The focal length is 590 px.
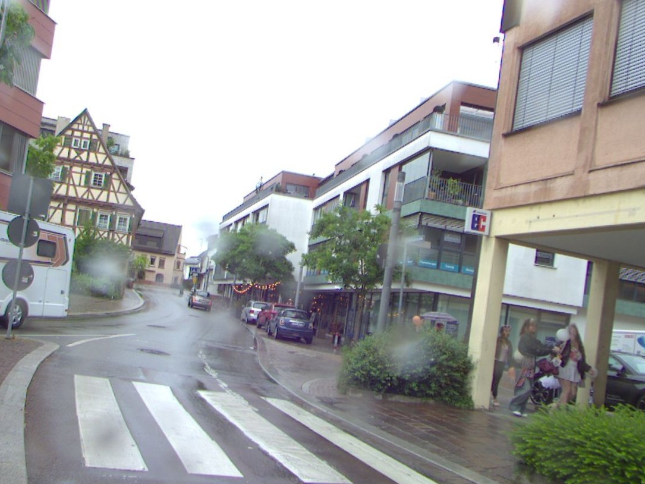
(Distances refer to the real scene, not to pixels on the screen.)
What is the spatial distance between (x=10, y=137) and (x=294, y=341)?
47.7ft

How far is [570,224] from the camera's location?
31.8 ft

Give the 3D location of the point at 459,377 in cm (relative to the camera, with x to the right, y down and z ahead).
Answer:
(242, 234, 1078)

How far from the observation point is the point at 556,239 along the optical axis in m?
10.8

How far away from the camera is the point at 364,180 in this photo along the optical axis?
1403 inches

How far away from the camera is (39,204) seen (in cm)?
1082

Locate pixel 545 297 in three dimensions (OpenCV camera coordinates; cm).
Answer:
(1010, 250, 2847)

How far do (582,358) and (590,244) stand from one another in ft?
6.55

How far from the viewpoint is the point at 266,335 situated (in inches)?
1120

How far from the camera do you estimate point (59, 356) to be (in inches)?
394

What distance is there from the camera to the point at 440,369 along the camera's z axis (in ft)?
35.4

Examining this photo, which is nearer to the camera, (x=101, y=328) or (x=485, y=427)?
(x=485, y=427)

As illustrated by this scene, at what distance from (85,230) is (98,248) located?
2.44 metres

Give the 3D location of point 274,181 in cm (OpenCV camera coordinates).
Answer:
(-457, -537, 5463)

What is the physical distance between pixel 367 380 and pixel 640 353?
316 inches

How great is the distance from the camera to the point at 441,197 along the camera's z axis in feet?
91.3

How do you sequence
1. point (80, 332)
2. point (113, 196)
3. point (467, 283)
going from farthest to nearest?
point (113, 196)
point (467, 283)
point (80, 332)

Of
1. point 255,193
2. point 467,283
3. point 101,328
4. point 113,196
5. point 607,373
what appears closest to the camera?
point 607,373

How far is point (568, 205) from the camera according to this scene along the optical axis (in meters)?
9.81

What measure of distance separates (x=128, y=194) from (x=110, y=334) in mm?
30066

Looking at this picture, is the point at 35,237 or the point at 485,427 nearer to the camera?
the point at 485,427

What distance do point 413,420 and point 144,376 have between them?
4.83 metres

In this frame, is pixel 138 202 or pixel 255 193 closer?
pixel 138 202
